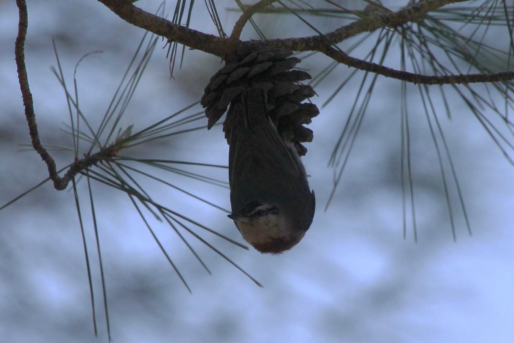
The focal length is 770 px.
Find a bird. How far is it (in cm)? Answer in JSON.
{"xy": [265, 177], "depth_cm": 45.7}
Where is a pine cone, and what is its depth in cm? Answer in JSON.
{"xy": [274, 89], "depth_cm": 43.8}
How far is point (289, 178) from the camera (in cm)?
45.9
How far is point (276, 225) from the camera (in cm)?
46.2
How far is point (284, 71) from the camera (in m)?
0.435
